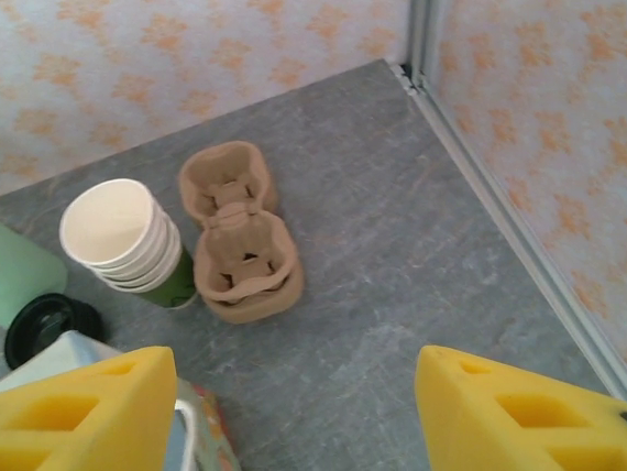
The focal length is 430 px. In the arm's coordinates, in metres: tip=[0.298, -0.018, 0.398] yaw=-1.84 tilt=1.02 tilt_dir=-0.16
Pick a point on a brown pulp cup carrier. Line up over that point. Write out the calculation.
Brown pulp cup carrier: at (237, 238)
Spot straight below the gripper: (365, 446)
Error right in the picture ≈ -0.118 m
Error up in the picture ≈ 0.199 m
Picture right, in the arm's axes = (cos(yaw), sin(yaw)) = (cos(-1.84), sin(-1.84)) = (-0.266, -0.964)
Picture up, in the arm's axes = (-sin(yaw), cos(yaw)) = (0.964, -0.266)
Move = error right · picture right + error up · picture up = -0.118 · (-0.266, -0.964) + 0.199 · (0.964, -0.266) = (0.223, 0.061) m
New position = tip + move = (0.298, -0.018) + (0.223, 0.061) = (0.521, 0.043) m
Length of the move = √(0.223² + 0.061²) = 0.231 m
Already lined up (within 0.02 m)? 0.231 ≥ 0.02, so no
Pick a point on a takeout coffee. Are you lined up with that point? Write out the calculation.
Takeout coffee: at (166, 255)
Spot straight below the gripper: (365, 446)
Error right in the picture ≈ -0.171 m
Error up in the picture ≈ 0.159 m
Picture right, in the arm's axes = (cos(yaw), sin(yaw)) = (cos(-1.84), sin(-1.84)) = (-0.266, -0.964)
Picture up, in the arm's axes = (-sin(yaw), cos(yaw)) = (0.964, -0.266)
Move = error right · picture right + error up · picture up = -0.171 · (-0.266, -0.964) + 0.159 · (0.964, -0.266) = (0.199, 0.123) m
New position = tip + move = (0.298, -0.018) + (0.199, 0.123) = (0.497, 0.105) m
Length of the move = √(0.199² + 0.123²) = 0.234 m
Lined up (within 0.02 m)? 0.234 ≥ 0.02, so no
